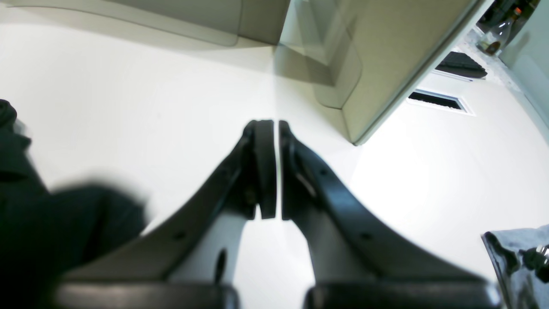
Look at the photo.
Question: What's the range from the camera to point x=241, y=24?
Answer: 22.4in

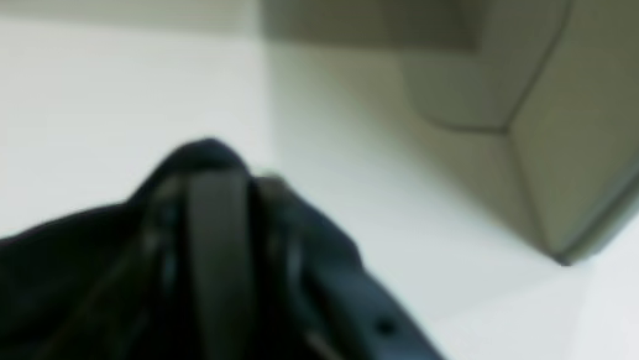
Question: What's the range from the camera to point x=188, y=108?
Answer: 16.6in

